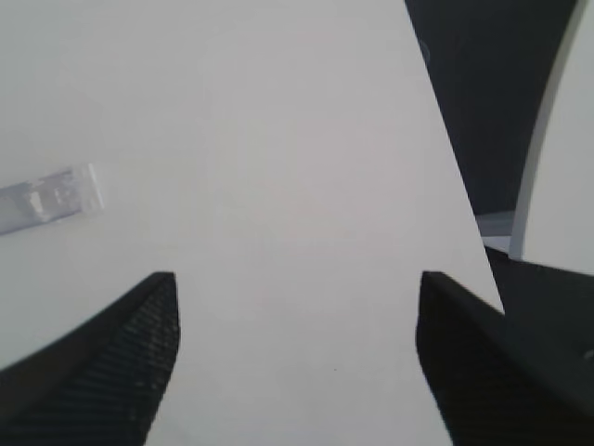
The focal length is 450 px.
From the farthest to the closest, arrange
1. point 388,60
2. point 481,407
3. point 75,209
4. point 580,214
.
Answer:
1. point 580,214
2. point 388,60
3. point 75,209
4. point 481,407

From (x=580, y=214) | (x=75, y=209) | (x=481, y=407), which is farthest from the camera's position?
(x=580, y=214)

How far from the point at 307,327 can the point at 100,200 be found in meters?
0.184

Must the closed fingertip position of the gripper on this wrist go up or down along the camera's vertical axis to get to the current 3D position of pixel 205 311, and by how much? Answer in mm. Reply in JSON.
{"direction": "down", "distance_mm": 54}

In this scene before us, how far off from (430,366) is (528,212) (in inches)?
14.74

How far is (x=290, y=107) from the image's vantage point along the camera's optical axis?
0.359 meters

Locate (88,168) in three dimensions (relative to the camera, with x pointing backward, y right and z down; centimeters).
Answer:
(-34.3, -15.9, -3.0)

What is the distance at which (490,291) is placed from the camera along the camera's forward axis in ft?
1.190

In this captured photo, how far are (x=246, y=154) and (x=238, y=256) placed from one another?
0.261ft

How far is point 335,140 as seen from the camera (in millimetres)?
360

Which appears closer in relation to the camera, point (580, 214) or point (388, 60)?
point (388, 60)

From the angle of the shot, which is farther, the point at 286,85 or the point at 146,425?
the point at 286,85

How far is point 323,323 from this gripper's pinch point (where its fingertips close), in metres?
0.239

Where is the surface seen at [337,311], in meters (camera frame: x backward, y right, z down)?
(-0.353, 0.029, 0.081)

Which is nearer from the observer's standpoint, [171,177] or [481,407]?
[481,407]

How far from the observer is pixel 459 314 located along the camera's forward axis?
0.095m

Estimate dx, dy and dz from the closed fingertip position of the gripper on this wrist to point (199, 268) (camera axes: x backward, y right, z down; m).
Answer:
(-0.224, -0.076, 0.021)

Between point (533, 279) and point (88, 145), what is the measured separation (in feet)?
1.391

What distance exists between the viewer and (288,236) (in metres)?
0.353

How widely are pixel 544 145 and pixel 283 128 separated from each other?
0.262 metres

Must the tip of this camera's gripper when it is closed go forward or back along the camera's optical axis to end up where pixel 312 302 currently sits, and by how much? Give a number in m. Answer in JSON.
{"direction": "forward", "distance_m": 0.229}

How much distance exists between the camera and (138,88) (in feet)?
1.148

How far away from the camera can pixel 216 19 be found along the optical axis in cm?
35.8

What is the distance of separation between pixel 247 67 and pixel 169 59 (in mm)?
60

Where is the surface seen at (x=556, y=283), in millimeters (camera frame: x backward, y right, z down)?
(-456, 256, 76)

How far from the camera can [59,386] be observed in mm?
68

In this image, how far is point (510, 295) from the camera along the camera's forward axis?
45.2 cm
